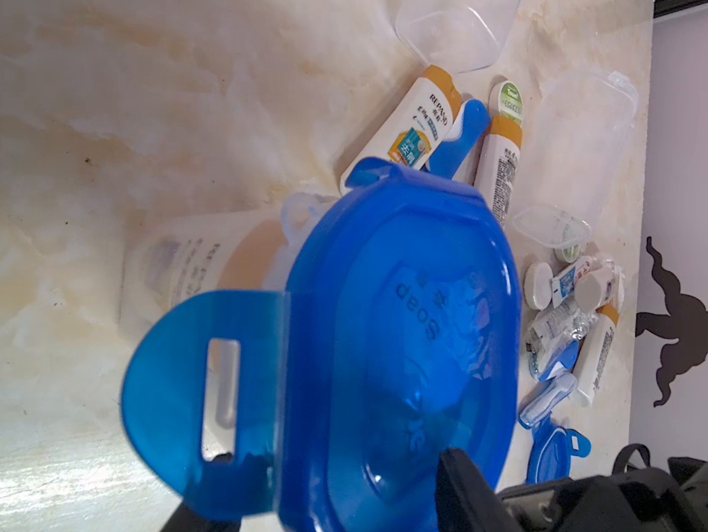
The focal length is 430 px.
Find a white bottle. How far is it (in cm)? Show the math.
Pixel: (420, 121)
Edge pixels: (382, 123), (428, 159)
Size in the image = √((428 − 382)² + (159 − 123)²) = 58 px
Real size ≈ 3.9 cm
Distance from the camera = focal length × real size / size in the image = 430 × 3.9 / 58 = 28.9 cm
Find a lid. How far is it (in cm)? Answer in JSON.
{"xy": [390, 257], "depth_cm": 9.4}
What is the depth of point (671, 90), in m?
0.727
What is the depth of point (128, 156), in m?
0.190
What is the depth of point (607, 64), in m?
0.563
